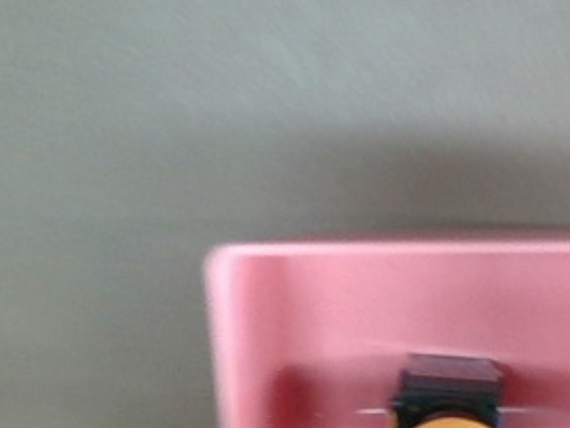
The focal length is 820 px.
Can you tell how far the pink box located at [239, 424] is from the camera, in millimeters? A rough figure will do. Return JSON.
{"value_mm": 258}
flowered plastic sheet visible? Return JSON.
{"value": false}
